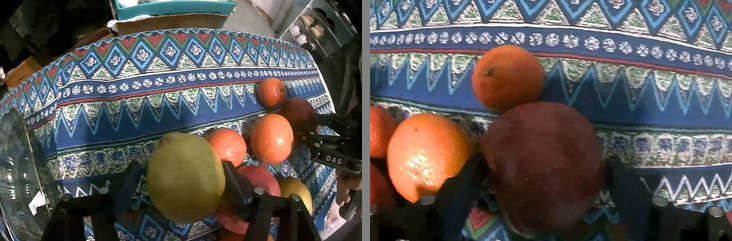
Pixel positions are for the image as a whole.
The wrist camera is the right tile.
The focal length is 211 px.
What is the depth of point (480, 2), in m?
0.169
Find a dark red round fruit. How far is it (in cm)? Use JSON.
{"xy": [543, 164], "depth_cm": 8.9}
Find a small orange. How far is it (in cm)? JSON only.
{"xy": [507, 78], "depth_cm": 12.0}
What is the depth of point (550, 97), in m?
0.157
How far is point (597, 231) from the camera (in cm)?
12.9
